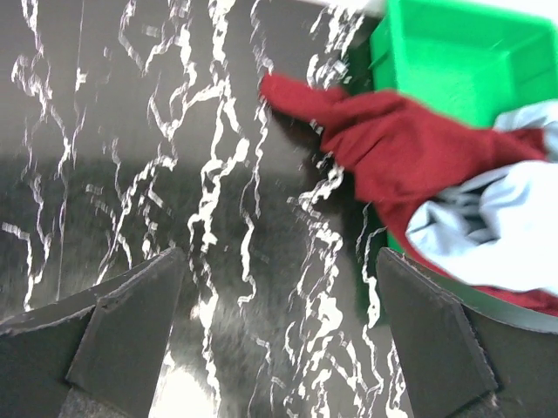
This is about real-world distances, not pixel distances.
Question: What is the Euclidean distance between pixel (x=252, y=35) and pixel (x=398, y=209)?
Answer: approx. 23.9 centimeters

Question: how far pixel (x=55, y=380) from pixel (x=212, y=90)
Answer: approx. 32.0 centimeters

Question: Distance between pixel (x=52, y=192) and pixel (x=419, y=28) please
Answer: approx. 43.2 centimeters

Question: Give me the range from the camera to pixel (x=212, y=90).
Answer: approx. 34.5 centimeters

